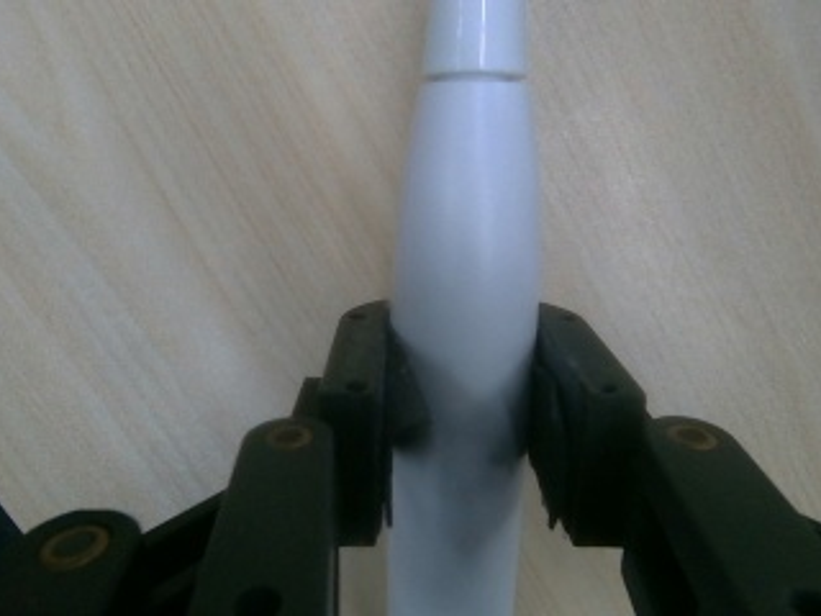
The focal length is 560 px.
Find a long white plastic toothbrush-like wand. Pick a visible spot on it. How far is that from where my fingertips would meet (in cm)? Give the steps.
Where the fingertips would meet: pixel (448, 340), depth: about 11.2 cm
Long white plastic toothbrush-like wand: pixel (468, 275), depth: about 8.4 cm
Forward = object depth - fingertip depth = 8.4 - 11.2 = -2.8 cm
Right of the fingertips: about 0.1 cm
Down from the fingertips: about -1.1 cm
Total distance = sqrt(forward^2 + right^2 + down^2) = sqrt((-2.8)^2 + 0.1^2 + (-1.1)^2) = 3.0 cm
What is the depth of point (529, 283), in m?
0.088
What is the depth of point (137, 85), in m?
0.112
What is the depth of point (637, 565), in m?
0.071
